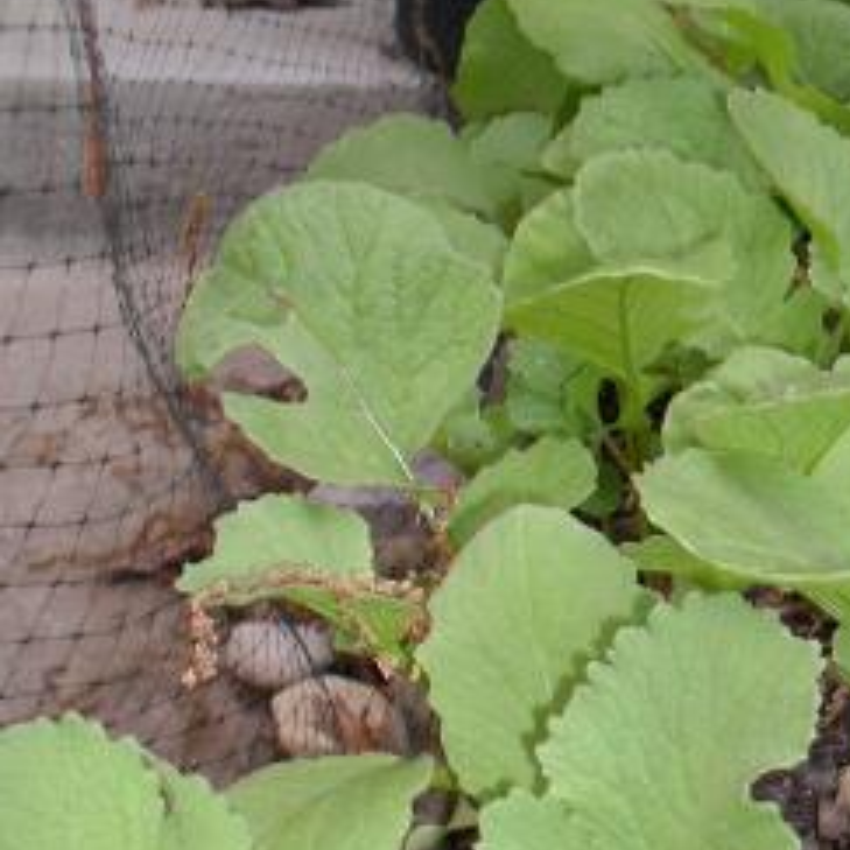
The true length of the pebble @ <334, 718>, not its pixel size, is 4 cm.
